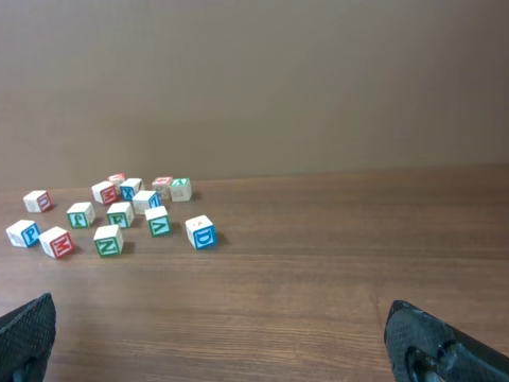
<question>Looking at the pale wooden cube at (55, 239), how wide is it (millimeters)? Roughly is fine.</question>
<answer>38 mm.</answer>
